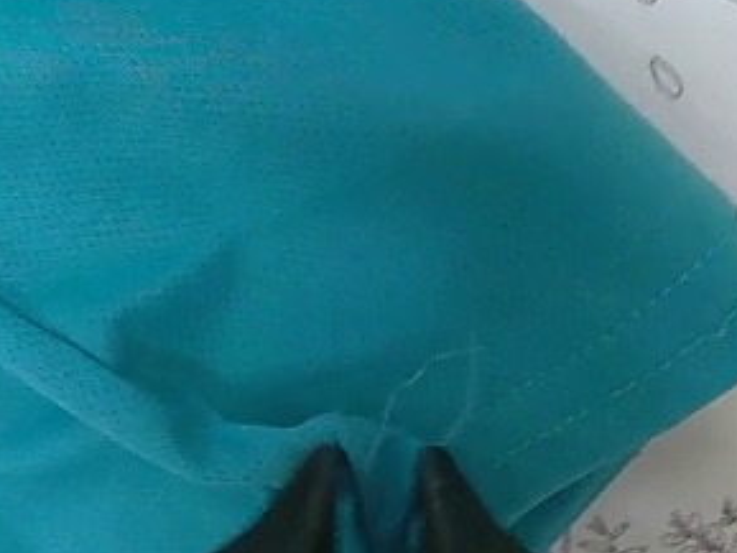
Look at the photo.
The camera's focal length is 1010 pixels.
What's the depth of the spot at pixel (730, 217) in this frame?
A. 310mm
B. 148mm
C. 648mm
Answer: B. 148mm
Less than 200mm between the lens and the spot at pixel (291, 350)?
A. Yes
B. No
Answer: A. Yes
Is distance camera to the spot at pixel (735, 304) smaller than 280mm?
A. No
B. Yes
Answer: B. Yes
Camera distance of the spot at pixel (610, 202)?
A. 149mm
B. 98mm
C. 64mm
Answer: A. 149mm
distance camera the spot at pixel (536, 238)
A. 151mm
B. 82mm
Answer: A. 151mm
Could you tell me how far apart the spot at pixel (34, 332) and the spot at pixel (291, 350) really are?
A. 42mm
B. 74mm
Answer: A. 42mm
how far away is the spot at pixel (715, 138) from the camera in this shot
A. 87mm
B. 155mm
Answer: B. 155mm
